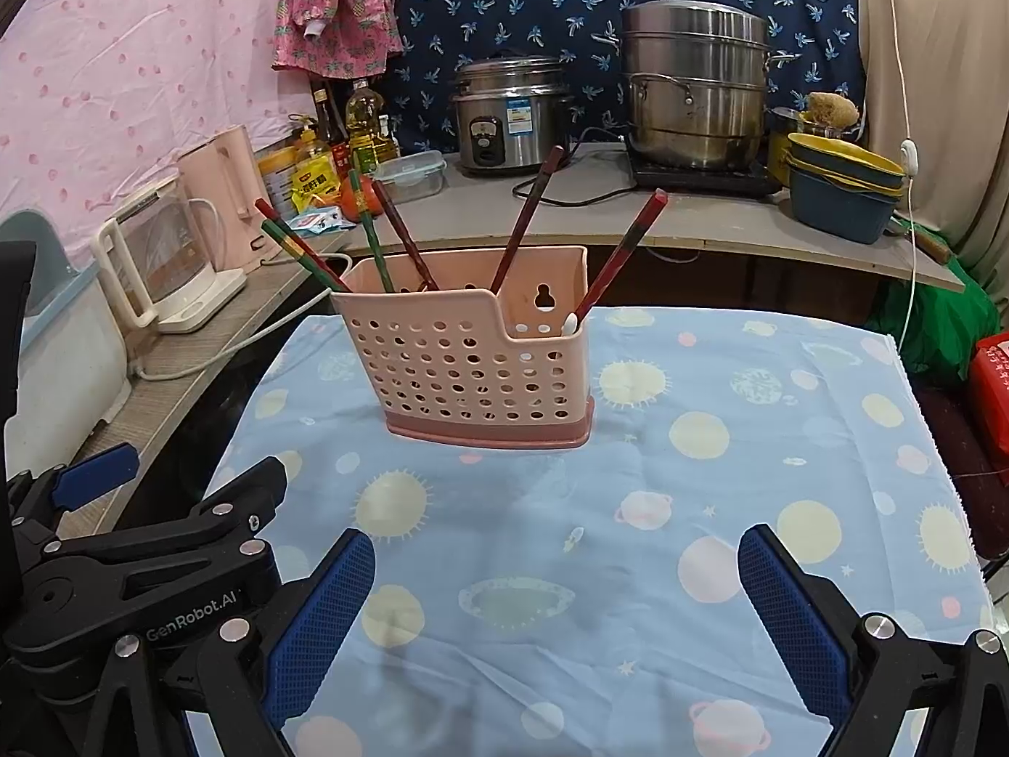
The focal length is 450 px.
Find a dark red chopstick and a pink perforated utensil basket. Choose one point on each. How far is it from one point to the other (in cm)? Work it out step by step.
Dark red chopstick: pixel (547, 171), depth: about 27.2 cm
Pink perforated utensil basket: pixel (463, 364), depth: about 31.6 cm
Gap in the image plane: about 14.1 cm
Depth gap = 31.6 - 27.2 = 4.4 cm
Distance = sqrt(gap in the image plane^2 + depth gap^2) = sqrt(14.1^2 + 4.4^2) = 14.8 cm
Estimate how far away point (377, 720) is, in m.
0.212
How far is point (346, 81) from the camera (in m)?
0.914
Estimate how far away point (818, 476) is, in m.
0.314
